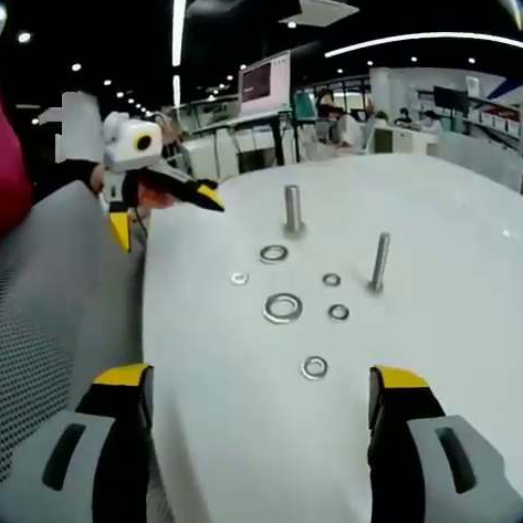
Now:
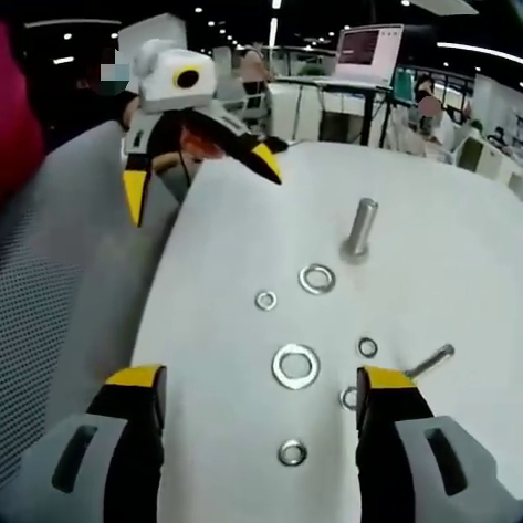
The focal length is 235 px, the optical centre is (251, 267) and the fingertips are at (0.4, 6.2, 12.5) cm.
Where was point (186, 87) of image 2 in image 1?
[142, 149]
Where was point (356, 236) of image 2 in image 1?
[292, 217]
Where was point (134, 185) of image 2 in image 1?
[121, 222]
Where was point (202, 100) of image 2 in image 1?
[154, 159]
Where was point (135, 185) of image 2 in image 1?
[121, 222]
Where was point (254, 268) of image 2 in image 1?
[222, 263]
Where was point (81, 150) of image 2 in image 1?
[62, 203]
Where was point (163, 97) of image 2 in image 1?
[127, 159]
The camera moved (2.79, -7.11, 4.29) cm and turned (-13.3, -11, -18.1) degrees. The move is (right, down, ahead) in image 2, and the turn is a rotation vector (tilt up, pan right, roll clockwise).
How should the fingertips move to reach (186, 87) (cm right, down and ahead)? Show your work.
Match in image 1: (142, 149)
Lens distortion: noticeable, but triangulation still works here
With the camera's turn undone = (142, 149) rotated by (13.3, 11, 18.1) degrees = (233, 54)
Disparity in x = 233 - 186 = 47 px
Pixels from centre = 233 - 251 = -18 px
Depth = (focal length · move right - pixels from centre · move ahead) / disparity = (235 · 2.79 - (-18) · 4.29) / 47 = (655.65 - (-77.22)) / 47 = 732.87 / 47 = 15.6 cm
Right of the camera ≈ -5.7 cm
Down from the camera ≈ -15.8 cm
From the fingertips = (right, down, depth) - fingertips = (-5.7, -15.8, 15.6) - (0.4, 6.2, 12.5) = (-6.1, -22.0, 3.1) cm
Is that point where the fingertips would close? no
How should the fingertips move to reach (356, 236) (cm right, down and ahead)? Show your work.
Match in image 1: (292, 217)
Lens distortion: small
With the camera's turn undone = (292, 217) rotated by (13.3, 11, 18.1) degrees = (371, 177)
Disparity in y = 177 - 236 = -59 px
Pixels from centre = 177 - 267 = -90 px
Depth = (focal length · move down - pixels from centre · move ahead) / disparity = (235 · (-7.11) - (-90) · 4.29) / (-59) = (-1670.85 - (-386.1)) / (-59) = -1284.75 / (-59) = 21.8 cm
Right of the camera ≈ 10.5 cm
Down from the camera ≈ -3.2 cm
From the fingertips = (right, down, depth) - fingertips = (10.5, -3.2, 21.8) - (0.4, 6.2, 12.5) = (10.1, -9.4, 9.3) cm
Is that point where the fingertips would close? no
